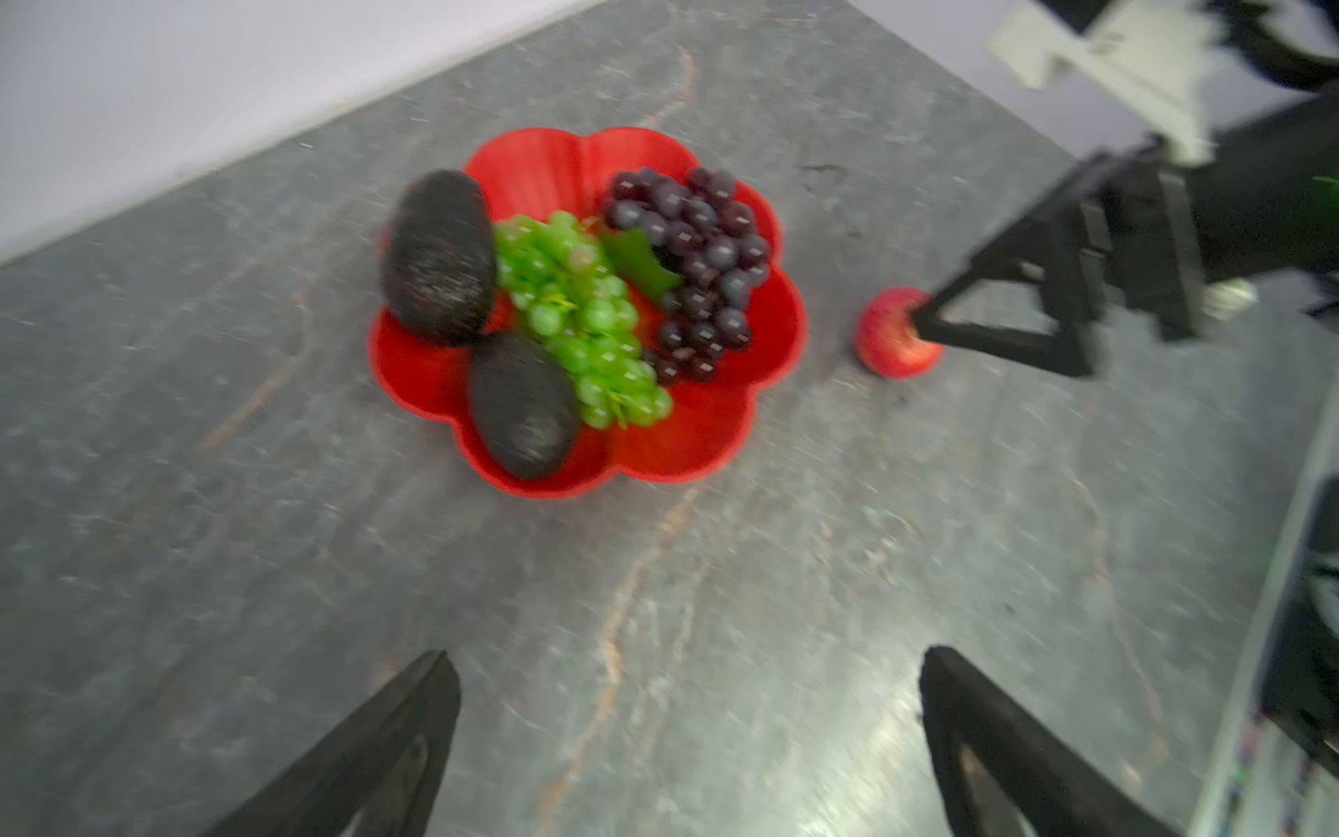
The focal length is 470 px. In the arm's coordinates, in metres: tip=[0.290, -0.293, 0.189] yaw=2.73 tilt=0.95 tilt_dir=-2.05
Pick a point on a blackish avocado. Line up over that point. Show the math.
Blackish avocado: at (439, 259)
Spot straight below the gripper: (637, 678)
Offset right in the picture ≈ -0.107 m
Offset up in the picture ≈ 0.172 m
Picture right, in the arm's axes = (cos(yaw), sin(yaw)) = (cos(2.73), sin(2.73)) = (-0.916, 0.400)
Picture up, in the arm's axes = (-sin(yaw), cos(yaw)) = (-0.400, -0.916)
Move = offset right * picture right + offset up * picture up = -0.107 * (-0.916, 0.400) + 0.172 * (-0.400, -0.916) = (0.029, -0.200) m
Goal = tip + move = (0.290, -0.293) + (0.029, -0.200) = (0.319, -0.493) m
Length of the move = sqrt(0.029^2 + (-0.200)^2) = 0.202 m
Lined up to begin with (within 0.02 m)? 0.202 >= 0.02, so no
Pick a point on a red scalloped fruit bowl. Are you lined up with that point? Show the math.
Red scalloped fruit bowl: at (541, 169)
Spot straight below the gripper: (637, 678)
Offset right in the picture ≈ -0.079 m
Offset up in the picture ≈ 0.299 m
Picture right, in the arm's axes = (cos(yaw), sin(yaw)) = (cos(2.73), sin(2.73)) = (-0.916, 0.400)
Picture up, in the arm's axes = (-sin(yaw), cos(yaw)) = (-0.400, -0.916)
Move = offset right * picture right + offset up * picture up = -0.079 * (-0.916, 0.400) + 0.299 * (-0.400, -0.916) = (-0.047, -0.305) m
Goal = tip + move = (0.290, -0.293) + (-0.047, -0.305) = (0.243, -0.598) m
Length of the move = sqrt((-0.047)^2 + (-0.305)^2) = 0.309 m
Lined up (within 0.02 m)? 0.309 >= 0.02, so no
